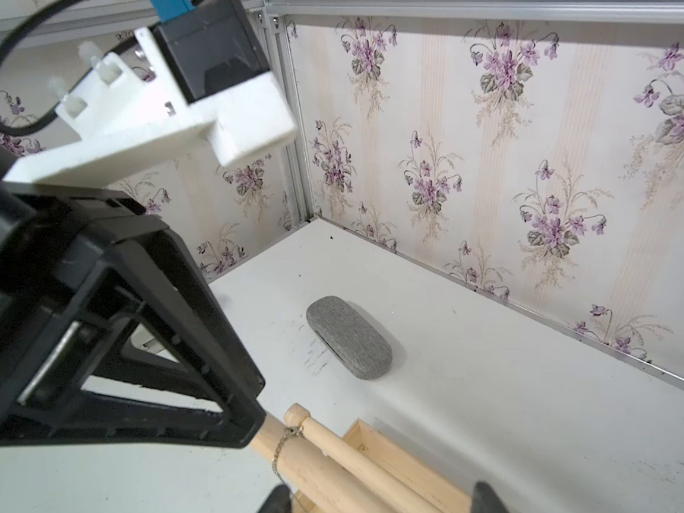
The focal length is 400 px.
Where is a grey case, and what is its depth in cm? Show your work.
Location: (359, 346)
Endpoints: (333, 352), (366, 321)
Span in the image = sqrt((366 - 333)^2 + (352 - 321)^2) = 45 px
Actual span: about 6.2 cm
Depth = focal length * actual span / span in the image = 400 * 6.2 / 45 = 55.1 cm
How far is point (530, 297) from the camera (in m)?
0.634
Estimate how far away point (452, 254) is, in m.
0.705
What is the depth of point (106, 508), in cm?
43.0
